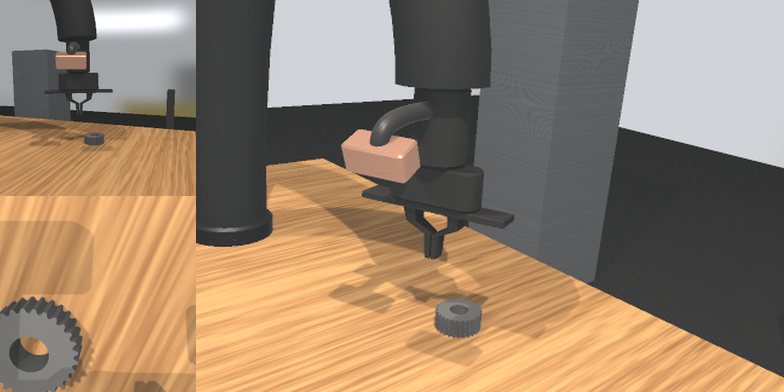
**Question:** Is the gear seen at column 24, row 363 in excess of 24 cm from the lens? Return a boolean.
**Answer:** False

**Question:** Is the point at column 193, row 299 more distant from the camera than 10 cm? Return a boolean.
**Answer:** True

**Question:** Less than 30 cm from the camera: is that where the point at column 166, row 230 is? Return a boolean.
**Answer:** True

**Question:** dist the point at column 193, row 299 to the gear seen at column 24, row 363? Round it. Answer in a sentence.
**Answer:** I'd say 8 cm.

